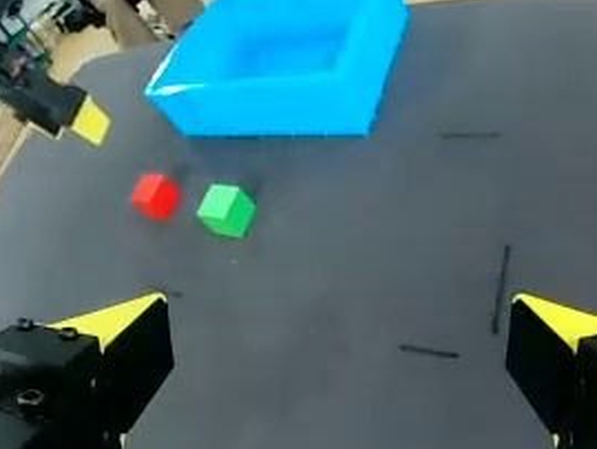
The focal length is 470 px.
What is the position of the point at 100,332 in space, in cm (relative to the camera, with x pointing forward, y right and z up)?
(9.3, -4.3, -2.4)

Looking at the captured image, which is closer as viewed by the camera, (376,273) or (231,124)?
(376,273)

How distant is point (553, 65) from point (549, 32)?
0.147 feet

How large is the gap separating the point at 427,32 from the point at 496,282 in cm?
26.6

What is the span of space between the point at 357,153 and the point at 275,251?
10.1cm

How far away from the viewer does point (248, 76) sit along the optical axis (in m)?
0.499

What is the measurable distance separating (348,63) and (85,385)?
298mm

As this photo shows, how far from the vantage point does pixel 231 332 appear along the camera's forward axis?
335mm

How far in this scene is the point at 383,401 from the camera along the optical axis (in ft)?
0.849

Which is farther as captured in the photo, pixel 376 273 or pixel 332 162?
pixel 332 162

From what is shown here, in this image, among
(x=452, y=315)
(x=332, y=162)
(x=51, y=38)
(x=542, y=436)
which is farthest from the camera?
(x=51, y=38)

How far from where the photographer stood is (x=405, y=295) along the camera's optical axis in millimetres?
288

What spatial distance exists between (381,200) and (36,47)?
160.42 inches

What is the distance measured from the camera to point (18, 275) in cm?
51.2

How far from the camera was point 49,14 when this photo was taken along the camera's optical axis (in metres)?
3.415

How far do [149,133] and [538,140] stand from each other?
0.427 meters

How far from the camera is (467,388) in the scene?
9.43 inches

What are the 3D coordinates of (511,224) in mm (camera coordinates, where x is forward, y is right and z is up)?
(276, 134, -3)

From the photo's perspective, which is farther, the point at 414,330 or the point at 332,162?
the point at 332,162

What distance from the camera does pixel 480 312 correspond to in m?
0.258

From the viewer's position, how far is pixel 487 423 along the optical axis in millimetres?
224

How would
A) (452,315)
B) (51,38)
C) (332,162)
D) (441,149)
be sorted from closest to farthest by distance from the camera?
(452,315) < (441,149) < (332,162) < (51,38)

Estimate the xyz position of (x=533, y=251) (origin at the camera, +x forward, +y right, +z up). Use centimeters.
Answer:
(26.0, 14.1, -2.0)
